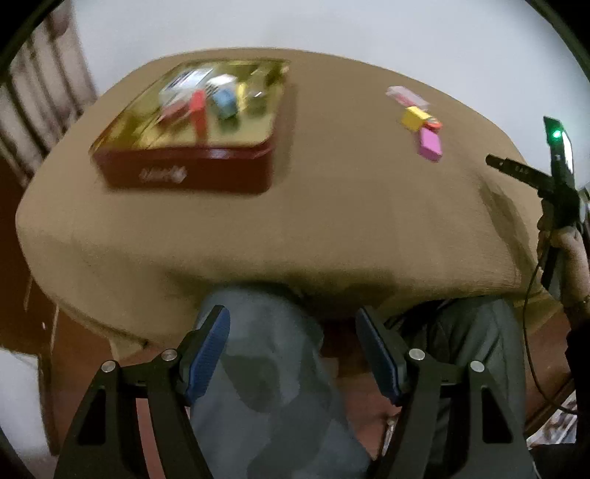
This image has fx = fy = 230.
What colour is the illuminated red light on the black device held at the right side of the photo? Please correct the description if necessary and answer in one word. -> Green
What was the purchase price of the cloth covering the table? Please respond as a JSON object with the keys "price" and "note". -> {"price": null, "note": "The price cannot be determined from the photo."}
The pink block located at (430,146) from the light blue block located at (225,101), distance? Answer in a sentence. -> The pink block located at (430,146) and the light blue block located at (225,101) are 25.7 centimetres apart.
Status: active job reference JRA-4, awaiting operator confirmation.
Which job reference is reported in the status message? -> The reported job reference is JRA-4.
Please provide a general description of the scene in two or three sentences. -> A table covered with a brown cloth holds an open container with several small items inside, and a small group of colourful objects lies separately on the cloth. Black gripper fingers with blue pads extend from the bottom of the view. At the right edge, a person's hand holds a black device with a cable.
